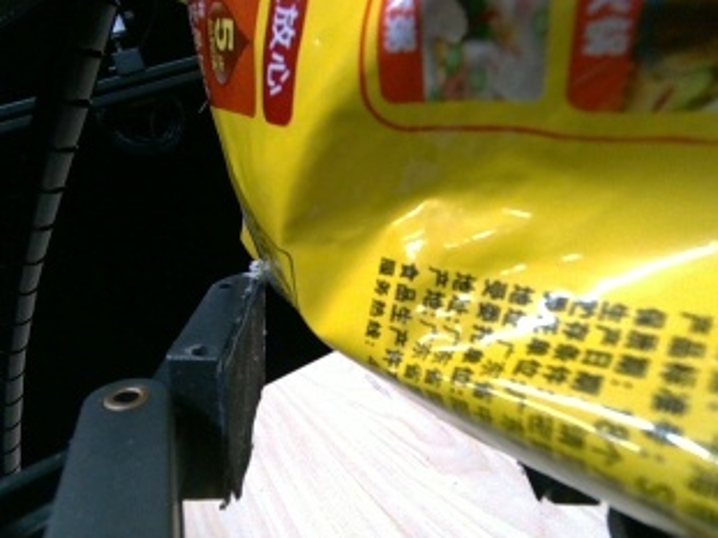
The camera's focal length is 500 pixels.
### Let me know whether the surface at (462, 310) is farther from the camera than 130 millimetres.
No

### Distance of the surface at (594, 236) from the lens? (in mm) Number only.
63

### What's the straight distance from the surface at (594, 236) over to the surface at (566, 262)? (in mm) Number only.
4

